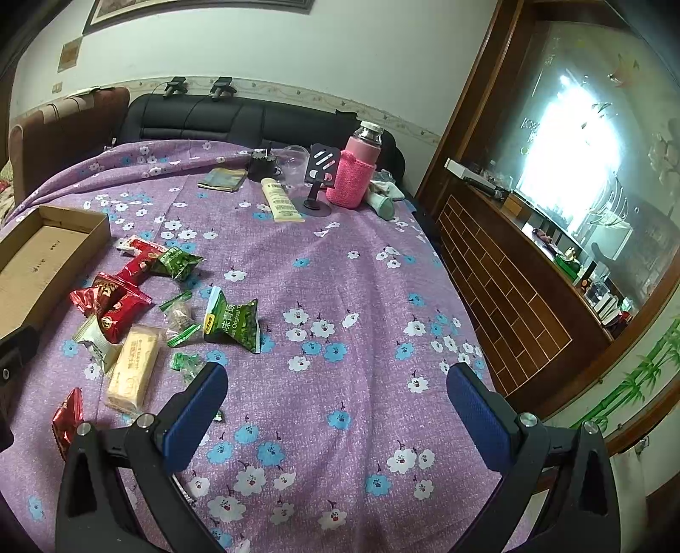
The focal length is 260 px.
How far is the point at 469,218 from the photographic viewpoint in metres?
1.049

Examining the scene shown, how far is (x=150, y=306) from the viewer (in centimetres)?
22.4

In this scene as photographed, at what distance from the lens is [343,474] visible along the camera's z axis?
0.165 metres

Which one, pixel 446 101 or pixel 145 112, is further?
pixel 446 101

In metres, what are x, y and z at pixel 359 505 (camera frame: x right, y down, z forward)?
(0.017, 0.162, 0.145)

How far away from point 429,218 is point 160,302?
1.446 metres

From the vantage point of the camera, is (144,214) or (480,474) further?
(144,214)

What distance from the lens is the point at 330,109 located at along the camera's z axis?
55.20 inches

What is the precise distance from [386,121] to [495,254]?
1190mm

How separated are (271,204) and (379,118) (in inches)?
58.16

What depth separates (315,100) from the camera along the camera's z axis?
134.6 centimetres

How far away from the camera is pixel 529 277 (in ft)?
2.326

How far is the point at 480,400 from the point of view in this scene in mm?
76

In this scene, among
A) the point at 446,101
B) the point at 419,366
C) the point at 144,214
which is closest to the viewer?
the point at 419,366

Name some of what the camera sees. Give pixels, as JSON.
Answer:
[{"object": "glass partition", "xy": [565, 141]}]

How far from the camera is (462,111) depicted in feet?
3.921

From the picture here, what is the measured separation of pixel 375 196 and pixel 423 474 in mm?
496

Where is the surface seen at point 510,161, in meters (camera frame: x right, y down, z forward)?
(0.940, -0.684, 1.072)
